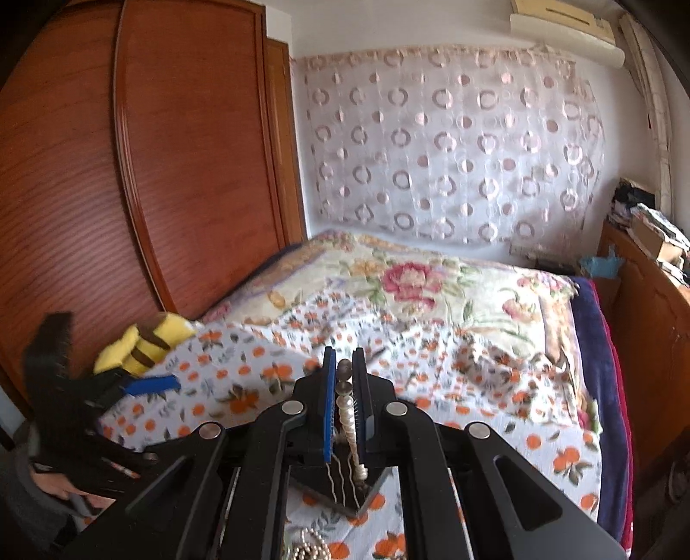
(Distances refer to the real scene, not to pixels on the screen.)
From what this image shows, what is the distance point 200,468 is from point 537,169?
6.644 feet

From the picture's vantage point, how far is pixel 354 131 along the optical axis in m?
1.780

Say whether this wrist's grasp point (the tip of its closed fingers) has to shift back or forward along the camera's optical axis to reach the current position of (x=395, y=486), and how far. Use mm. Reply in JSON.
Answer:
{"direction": "forward", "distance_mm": 84}

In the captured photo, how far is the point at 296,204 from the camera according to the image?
7.289 ft

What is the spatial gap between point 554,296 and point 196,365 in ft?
4.079

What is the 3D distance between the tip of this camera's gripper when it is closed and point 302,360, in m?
0.269

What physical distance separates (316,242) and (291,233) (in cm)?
21.4

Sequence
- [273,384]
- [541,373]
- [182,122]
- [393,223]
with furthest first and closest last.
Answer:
[393,223] > [182,122] > [541,373] > [273,384]

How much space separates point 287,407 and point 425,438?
0.043 meters

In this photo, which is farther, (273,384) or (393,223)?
(393,223)

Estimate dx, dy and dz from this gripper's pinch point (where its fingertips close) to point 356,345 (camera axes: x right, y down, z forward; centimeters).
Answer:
(3.7, 12.2, 62.1)

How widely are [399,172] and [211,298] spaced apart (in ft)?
5.076

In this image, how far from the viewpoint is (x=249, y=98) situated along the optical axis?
91.2cm

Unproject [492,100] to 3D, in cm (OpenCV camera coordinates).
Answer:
(98.5, -125.6, 120.9)

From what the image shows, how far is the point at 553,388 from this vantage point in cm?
50.5

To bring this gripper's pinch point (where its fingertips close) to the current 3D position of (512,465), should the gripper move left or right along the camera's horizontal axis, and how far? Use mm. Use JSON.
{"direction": "right", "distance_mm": 44}

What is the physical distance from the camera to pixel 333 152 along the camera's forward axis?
1950mm

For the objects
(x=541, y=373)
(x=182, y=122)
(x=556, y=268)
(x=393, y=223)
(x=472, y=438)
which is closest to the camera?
(x=472, y=438)

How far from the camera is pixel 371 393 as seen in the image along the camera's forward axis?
0.090m

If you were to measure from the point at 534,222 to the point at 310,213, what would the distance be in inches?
74.12

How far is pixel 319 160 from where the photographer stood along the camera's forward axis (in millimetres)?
2036

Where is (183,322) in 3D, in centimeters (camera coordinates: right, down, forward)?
(-42.1, 8.5, 60.2)

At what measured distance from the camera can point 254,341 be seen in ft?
1.396

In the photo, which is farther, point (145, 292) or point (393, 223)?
point (393, 223)

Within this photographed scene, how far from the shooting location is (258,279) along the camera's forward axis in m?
1.046

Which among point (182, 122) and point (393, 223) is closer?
point (182, 122)

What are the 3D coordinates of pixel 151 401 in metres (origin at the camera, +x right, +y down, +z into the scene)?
(-0.302, 0.175, 0.309)
